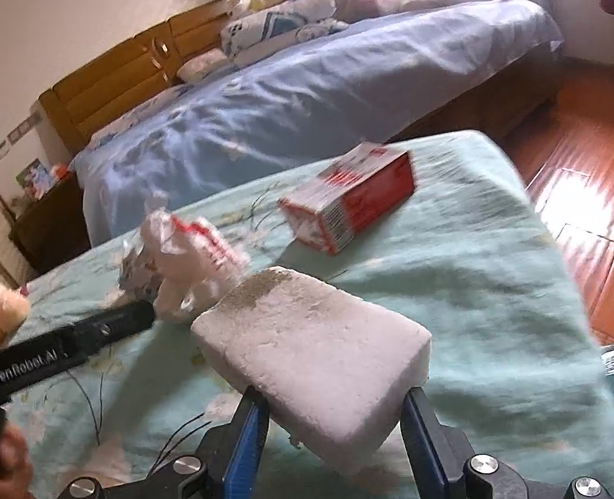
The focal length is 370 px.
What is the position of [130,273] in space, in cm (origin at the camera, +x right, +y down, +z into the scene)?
(-14.1, 1.5, 27.1)

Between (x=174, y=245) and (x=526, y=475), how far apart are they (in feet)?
0.680

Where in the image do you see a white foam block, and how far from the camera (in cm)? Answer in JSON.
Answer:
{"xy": [318, 363], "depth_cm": 10.5}

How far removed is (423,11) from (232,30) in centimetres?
92.6

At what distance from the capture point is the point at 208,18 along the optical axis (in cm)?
229.2

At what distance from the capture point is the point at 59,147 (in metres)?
1.988

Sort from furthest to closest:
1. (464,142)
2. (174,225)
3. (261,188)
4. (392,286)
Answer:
1. (261,188)
2. (464,142)
3. (174,225)
4. (392,286)

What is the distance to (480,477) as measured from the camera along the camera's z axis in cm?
6.3

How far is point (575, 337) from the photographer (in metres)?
0.123

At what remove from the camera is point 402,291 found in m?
0.182

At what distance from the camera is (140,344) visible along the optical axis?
24.2cm

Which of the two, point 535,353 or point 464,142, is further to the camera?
point 464,142

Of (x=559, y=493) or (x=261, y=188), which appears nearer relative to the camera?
(x=559, y=493)

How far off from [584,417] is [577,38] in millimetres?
2581

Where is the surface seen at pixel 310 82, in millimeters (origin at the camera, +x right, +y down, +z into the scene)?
(3, -312, 636)

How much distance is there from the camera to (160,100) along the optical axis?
1969mm

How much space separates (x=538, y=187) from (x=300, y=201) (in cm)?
103.2

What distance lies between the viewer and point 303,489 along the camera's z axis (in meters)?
0.121
